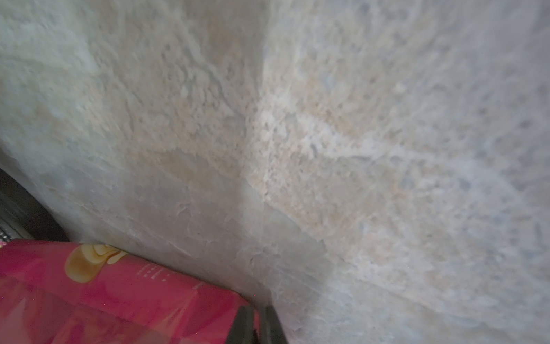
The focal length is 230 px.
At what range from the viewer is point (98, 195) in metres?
0.118

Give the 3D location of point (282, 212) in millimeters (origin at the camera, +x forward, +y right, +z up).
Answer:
(79, 2, -13)

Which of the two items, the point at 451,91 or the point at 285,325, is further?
the point at 285,325

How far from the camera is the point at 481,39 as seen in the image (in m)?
0.041

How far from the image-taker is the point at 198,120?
69 mm

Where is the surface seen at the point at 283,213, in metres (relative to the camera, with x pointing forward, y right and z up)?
(0.080, 0.002, -0.014)

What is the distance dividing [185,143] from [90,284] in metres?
0.109

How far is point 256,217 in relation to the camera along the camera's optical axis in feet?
0.280

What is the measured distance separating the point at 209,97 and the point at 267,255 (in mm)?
64

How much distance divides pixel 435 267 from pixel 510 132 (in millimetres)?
41

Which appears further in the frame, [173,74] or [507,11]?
[173,74]

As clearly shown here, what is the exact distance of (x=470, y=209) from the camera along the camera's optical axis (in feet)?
0.189

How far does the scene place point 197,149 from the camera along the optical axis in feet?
0.248

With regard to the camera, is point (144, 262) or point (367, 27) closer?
point (367, 27)

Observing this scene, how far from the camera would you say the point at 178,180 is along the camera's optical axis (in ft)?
0.290

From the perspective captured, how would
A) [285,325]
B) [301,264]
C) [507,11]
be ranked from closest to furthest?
[507,11] → [301,264] → [285,325]

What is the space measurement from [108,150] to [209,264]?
70mm

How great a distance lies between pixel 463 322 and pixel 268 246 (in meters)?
0.069

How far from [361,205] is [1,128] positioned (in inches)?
6.89

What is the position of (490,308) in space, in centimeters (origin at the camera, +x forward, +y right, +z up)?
(7.3, 6.4, -3.8)

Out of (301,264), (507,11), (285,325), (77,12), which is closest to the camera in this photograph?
(507,11)

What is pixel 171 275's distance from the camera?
0.419ft

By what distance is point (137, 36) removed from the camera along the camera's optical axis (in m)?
0.060
